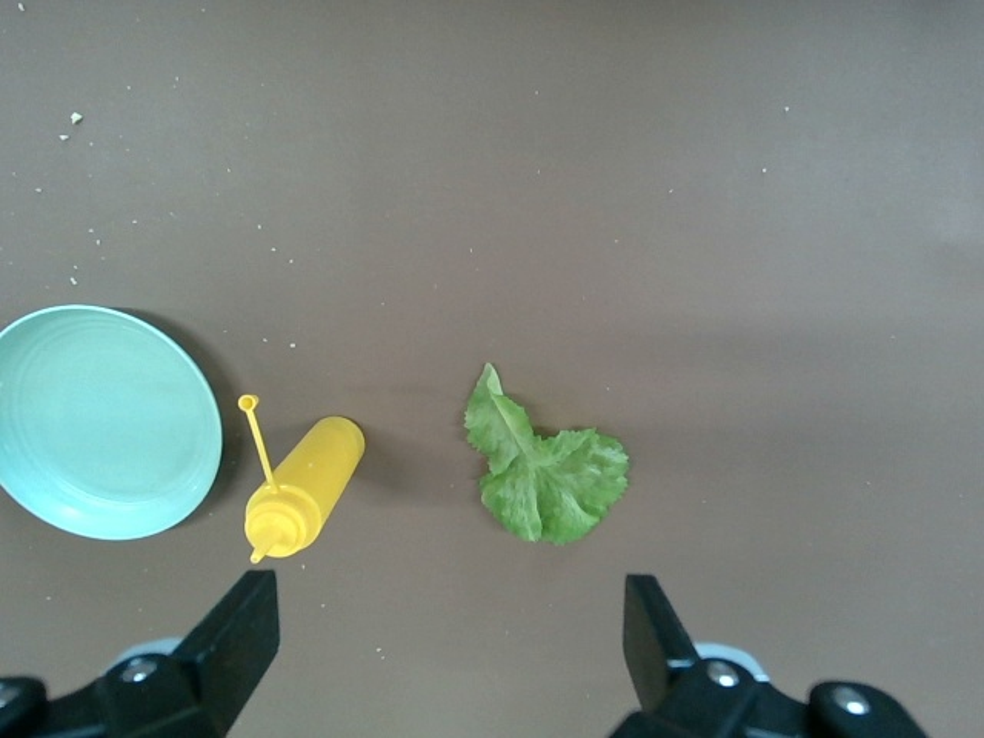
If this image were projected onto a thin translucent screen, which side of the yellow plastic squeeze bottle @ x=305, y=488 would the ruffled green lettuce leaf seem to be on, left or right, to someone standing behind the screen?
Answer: left
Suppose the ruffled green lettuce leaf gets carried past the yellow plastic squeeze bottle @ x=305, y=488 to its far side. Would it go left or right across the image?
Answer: left
